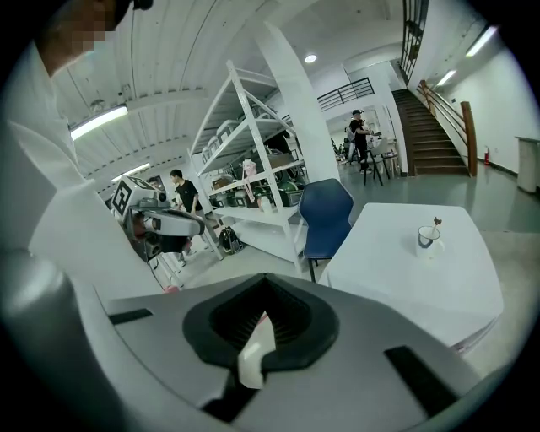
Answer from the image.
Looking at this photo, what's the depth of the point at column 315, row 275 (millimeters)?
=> 1151 mm
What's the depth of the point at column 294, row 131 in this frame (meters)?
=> 1.094 m
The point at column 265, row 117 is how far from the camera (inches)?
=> 37.3 in
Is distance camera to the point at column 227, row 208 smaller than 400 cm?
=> Yes
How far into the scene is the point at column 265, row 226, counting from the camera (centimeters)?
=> 211.2 cm
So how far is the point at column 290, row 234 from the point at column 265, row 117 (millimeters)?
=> 1055 mm
